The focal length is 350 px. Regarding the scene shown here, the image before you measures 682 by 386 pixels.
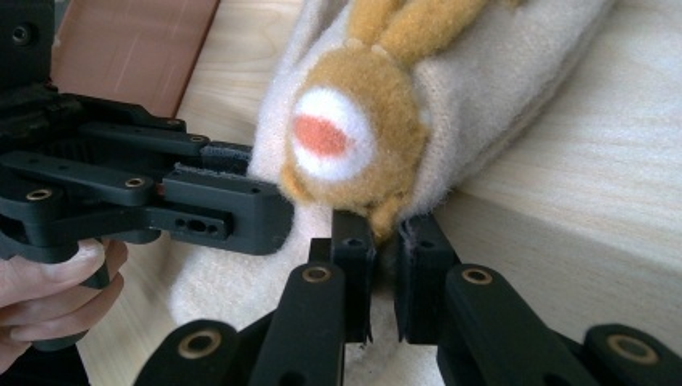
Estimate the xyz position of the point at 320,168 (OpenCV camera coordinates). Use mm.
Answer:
(-5, -7, 98)

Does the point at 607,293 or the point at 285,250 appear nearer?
the point at 607,293

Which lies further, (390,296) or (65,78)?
(65,78)

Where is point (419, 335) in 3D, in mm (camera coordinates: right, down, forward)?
(17, 31, 75)

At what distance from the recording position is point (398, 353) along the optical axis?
3.73 inches

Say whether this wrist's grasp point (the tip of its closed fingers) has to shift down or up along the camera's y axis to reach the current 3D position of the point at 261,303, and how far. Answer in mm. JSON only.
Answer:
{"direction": "down", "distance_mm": 32}

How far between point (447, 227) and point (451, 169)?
0.031 meters

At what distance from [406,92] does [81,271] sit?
0.121m

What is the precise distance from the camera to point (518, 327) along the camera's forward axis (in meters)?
0.052

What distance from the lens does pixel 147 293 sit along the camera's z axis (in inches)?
8.56

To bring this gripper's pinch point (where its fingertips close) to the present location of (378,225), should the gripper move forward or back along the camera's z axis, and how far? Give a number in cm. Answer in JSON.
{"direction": "back", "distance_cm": 2.7}

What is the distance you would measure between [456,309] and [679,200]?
63 millimetres

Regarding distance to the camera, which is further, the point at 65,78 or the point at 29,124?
the point at 65,78

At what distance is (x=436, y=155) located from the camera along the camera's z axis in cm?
8.2

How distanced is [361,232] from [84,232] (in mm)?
82

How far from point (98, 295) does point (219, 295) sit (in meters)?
0.072

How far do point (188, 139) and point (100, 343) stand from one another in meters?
0.193

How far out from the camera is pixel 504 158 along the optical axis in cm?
10.4

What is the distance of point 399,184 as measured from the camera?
8.3cm

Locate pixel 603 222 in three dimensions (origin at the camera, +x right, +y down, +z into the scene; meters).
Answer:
(0.065, 0.007, 0.086)

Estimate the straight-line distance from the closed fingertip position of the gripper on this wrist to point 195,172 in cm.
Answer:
6.1

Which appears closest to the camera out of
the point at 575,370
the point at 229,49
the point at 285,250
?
the point at 575,370

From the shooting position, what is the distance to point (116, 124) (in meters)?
0.153

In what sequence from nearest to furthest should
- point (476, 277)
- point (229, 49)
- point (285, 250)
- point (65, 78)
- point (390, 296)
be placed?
point (476, 277) < point (390, 296) < point (285, 250) < point (65, 78) < point (229, 49)

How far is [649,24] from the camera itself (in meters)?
0.090

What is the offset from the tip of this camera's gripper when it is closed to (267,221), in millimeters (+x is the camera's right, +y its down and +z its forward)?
(-32, 3, 0)

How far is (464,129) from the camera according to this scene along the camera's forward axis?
8.2 cm
